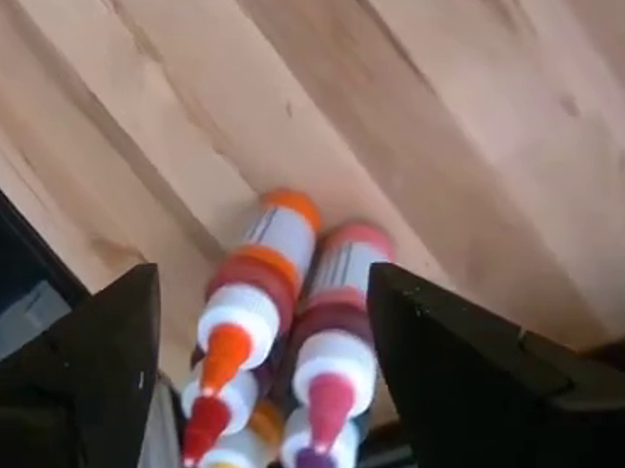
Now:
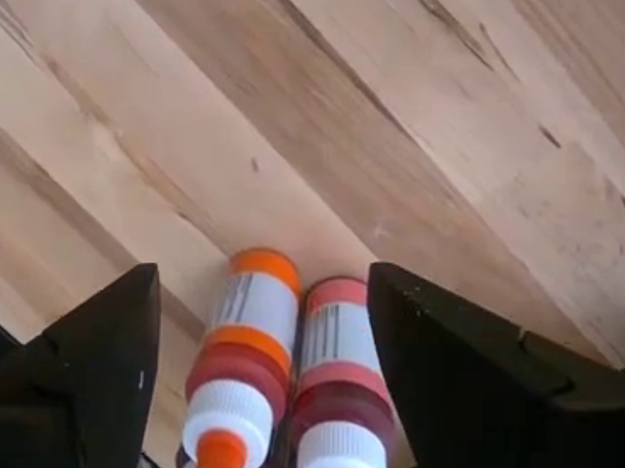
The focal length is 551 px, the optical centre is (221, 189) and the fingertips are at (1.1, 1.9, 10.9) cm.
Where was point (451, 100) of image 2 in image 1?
[478, 62]
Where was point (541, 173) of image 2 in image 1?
[558, 141]
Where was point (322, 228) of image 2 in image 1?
[346, 174]
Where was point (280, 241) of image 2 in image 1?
[306, 183]
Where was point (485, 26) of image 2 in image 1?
out of view
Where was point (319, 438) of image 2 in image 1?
[318, 345]
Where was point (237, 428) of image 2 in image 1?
[247, 325]
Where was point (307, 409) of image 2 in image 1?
[311, 322]
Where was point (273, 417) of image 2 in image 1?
[280, 324]
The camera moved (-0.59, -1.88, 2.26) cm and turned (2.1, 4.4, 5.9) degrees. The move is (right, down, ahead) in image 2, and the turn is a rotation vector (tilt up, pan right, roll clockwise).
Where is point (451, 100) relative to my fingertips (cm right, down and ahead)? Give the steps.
Match in image 1: (478, 62)
Lens distortion: small
Without the rotation = (478, 62) rotated by (-2.1, -4.4, -5.9) degrees = (414, 64)
Shift in x = 414 - 451 = -37 px
Pixels from centre = 414 - 221 = 193 px
Depth = (focal length × move right - pixels from centre × move ahead) / shift = (551 × (-0.59) - 193 × 2.26) / (-37) = (-325.09 - 436.18) / (-37) = -761.27 / (-37) = 20.6 cm
Right of the camera = (x - centre x) × depth / focal length = (451 - 221) × 20.6 / 551 = 8.6 cm
Down from the camera = (y - centre y) × depth / focal length = (100 - 189) × 20.6 / 551 = -3.3 cm
Offset = (right, down, depth) - fingertips = (8.6, -3.3, 20.6) - (1.1, 1.9, 10.9) = (7.5, -5.2, 9.7) cm
Between the fingers? no
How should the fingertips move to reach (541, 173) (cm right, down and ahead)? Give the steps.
Match in image 1: (558, 141)
Lens distortion: small
Without the rotation = (558, 141) rotated by (-2.1, -4.4, -5.9) degrees = (496, 132)
Shift in x = 496 - 541 = -45 px
Pixels from centre = 496 - 221 = 275 px
Depth = (focal length × move right - pixels from centre × move ahead) / shift = (551 × (-0.59) - 275 × 2.26) / (-45) = (-325.09 - 621.5) / (-45) = -946.59 / (-45) = 21.0 cm
Right of the camera = (x - centre x) × depth / focal length = (541 - 221) × 21.0 / 551 = 12.2 cm
Down from the camera = (y - centre y) × depth / focal length = (173 - 189) × 21.0 / 551 = -0.6 cm
Offset = (right, down, depth) - fingertips = (12.2, -0.6, 21.0) - (1.1, 1.9, 10.9) = (11.1, -2.5, 10.1) cm
Between the fingers? no
